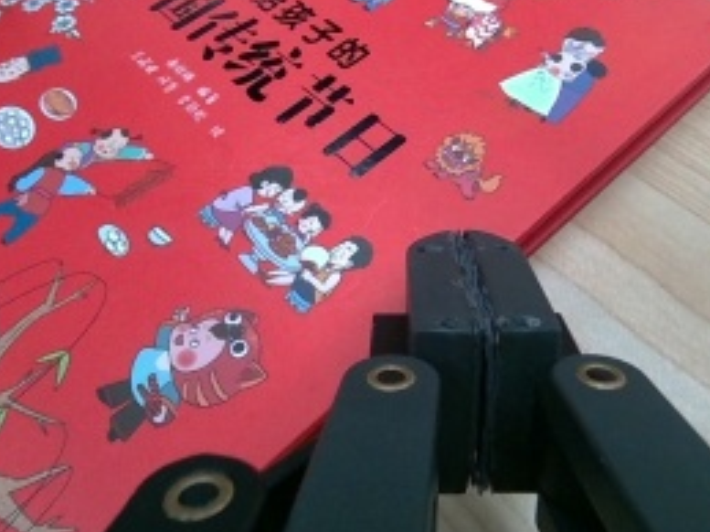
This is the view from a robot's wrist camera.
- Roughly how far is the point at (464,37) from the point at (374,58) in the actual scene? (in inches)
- 0.9 in
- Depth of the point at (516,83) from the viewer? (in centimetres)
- 13.6 cm
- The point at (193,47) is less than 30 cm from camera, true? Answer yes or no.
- Yes
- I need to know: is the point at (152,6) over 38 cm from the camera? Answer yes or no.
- No
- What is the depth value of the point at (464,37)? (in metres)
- 0.147 m
